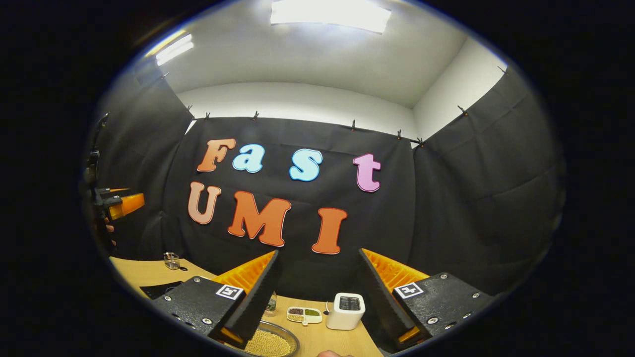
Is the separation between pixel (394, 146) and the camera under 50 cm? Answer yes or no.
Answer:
No
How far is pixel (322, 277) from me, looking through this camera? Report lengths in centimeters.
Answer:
76.1
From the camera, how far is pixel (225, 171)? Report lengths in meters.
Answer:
0.910
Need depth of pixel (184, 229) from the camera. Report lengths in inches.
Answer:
30.9
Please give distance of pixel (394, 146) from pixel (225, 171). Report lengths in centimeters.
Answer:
111.2
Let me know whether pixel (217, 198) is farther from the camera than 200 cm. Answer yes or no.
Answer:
No
